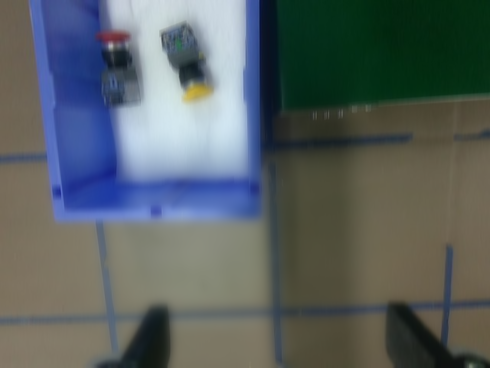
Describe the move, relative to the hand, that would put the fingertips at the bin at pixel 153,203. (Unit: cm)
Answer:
left by 10.3, up by 2.0, forward by 18.2
